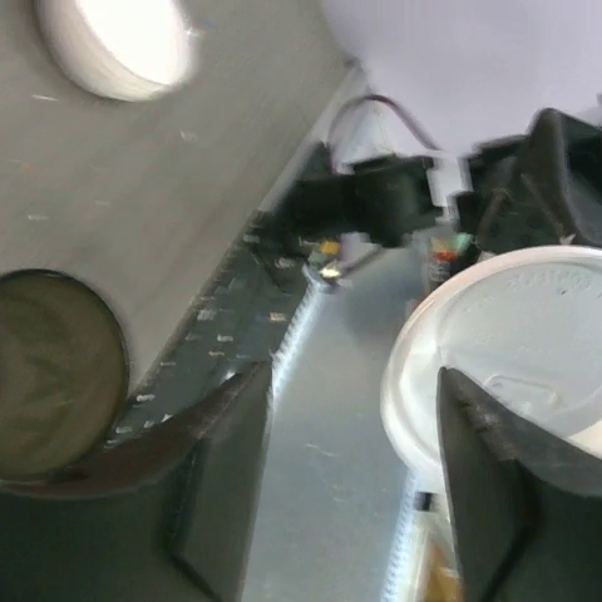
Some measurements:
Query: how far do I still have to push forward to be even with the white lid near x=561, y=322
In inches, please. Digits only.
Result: 0.6
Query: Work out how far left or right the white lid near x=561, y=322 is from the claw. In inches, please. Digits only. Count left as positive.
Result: -2.4
